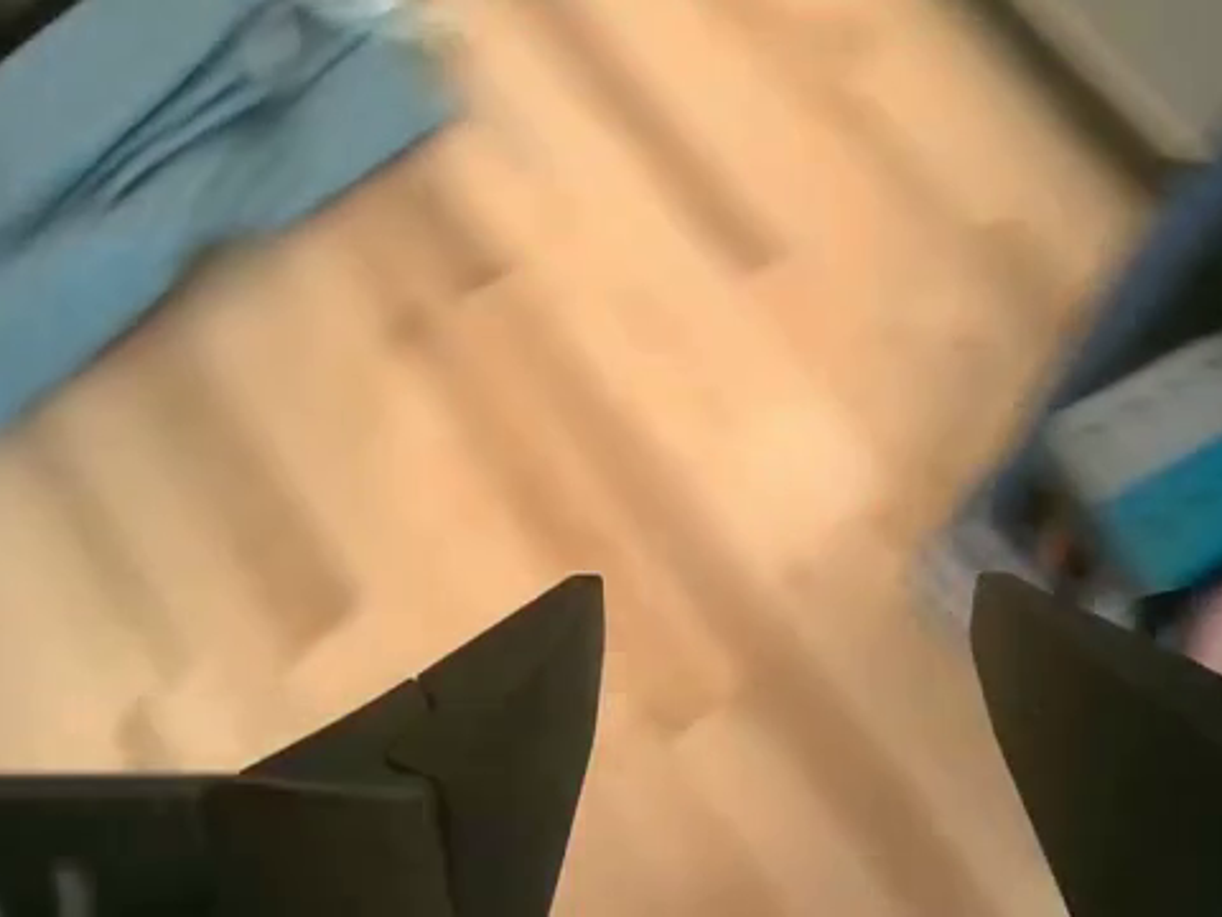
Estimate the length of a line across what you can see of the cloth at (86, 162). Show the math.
Physical span ≈ 15.1 cm
Edges: (13, 55), (171, 284)
Span in the image = √((171 − 13)² + (284 − 55)²) = 278 px
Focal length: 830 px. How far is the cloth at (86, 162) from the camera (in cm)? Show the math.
Distance from the camera = focal length × physical span ÷ span in the image = 830 × 15.1 ÷ 278 = 45.1 cm
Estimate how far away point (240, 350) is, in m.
0.459
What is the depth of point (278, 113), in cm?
46.5
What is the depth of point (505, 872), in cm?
7.0
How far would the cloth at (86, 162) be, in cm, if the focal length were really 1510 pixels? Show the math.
Distance from the camera = focal length × physical span ÷ span in the image = 1510 × 15.1 ÷ 278 = 82.0 cm
